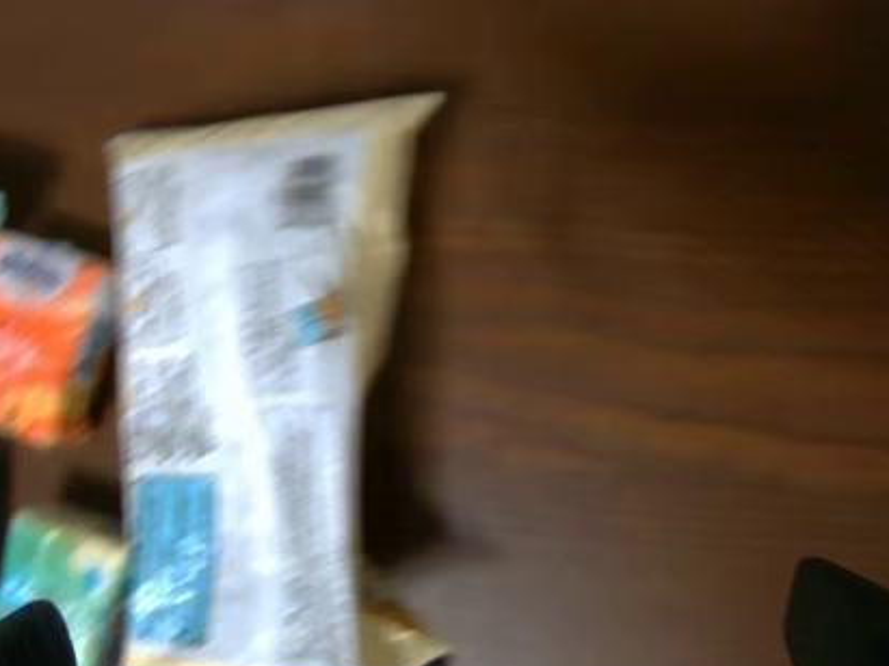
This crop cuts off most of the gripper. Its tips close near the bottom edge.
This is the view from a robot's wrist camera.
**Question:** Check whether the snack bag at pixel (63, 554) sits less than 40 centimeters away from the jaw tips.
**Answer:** yes

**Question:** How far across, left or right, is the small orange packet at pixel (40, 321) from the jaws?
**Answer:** left 14.0 centimeters

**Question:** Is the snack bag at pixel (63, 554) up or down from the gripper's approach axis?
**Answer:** down

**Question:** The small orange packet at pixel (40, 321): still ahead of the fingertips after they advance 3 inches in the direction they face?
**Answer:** yes

